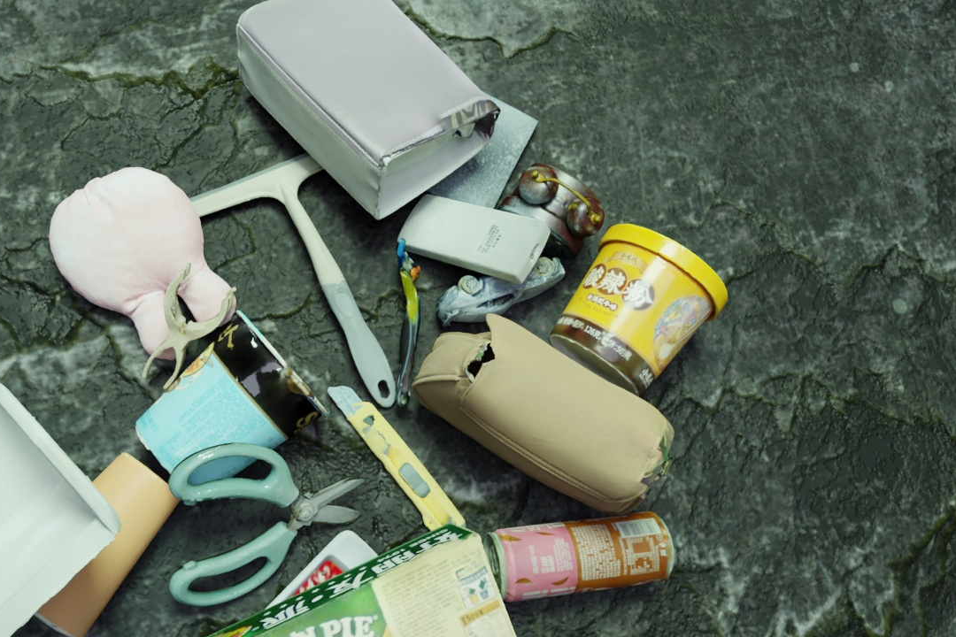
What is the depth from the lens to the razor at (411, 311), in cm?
69.7
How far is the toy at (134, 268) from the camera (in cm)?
67.4
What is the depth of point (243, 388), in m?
0.583
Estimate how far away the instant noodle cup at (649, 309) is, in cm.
70.1
